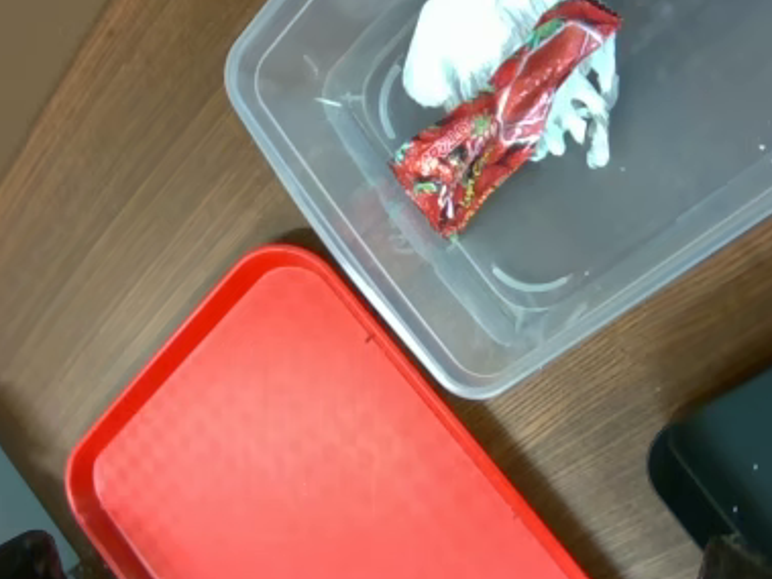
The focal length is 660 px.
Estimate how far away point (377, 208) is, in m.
0.333
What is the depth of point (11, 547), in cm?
8.4
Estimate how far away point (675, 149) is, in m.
0.311
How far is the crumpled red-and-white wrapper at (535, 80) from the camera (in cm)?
31.4
